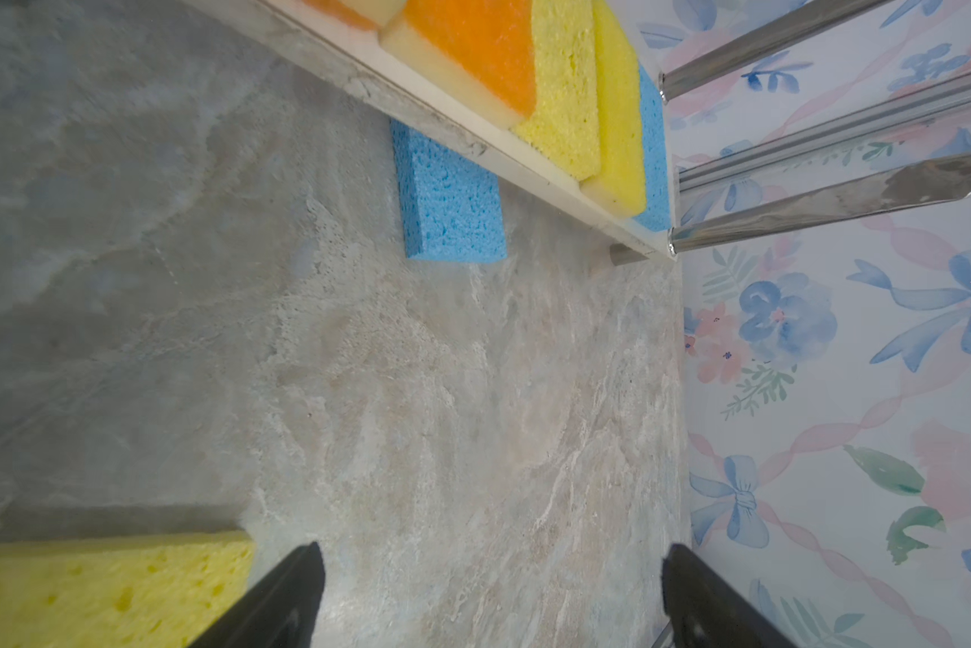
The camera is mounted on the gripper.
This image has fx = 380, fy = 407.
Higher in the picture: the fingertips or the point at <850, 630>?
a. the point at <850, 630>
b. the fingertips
b
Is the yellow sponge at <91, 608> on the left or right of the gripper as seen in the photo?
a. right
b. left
b
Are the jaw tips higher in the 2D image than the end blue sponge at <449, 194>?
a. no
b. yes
a
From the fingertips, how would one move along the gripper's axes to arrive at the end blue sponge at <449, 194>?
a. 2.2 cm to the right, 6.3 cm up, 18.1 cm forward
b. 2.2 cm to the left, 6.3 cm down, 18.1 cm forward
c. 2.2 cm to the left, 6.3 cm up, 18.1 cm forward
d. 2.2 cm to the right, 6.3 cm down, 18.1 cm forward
c
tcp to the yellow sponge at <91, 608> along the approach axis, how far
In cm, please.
0.6 cm
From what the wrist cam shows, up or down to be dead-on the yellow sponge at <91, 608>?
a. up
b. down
b
